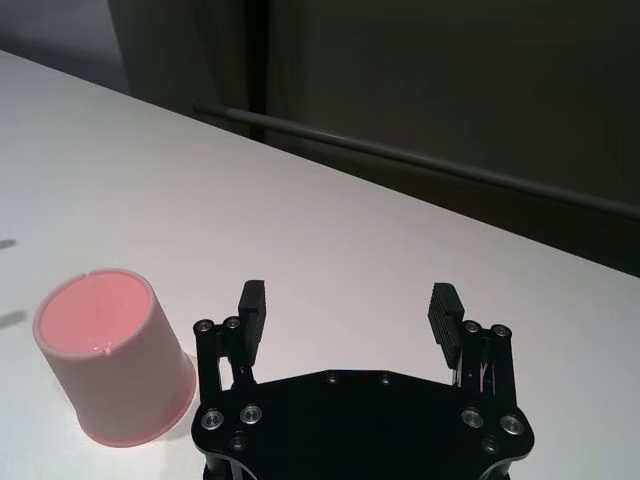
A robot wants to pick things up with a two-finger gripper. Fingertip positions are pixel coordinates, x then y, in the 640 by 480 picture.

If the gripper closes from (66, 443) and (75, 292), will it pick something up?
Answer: Yes

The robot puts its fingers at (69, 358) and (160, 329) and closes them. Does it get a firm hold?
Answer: No

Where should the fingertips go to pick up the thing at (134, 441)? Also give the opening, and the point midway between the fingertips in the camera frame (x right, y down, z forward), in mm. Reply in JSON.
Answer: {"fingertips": [[34, 396], [186, 316]], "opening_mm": 77, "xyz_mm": [-106, 56, 202]}

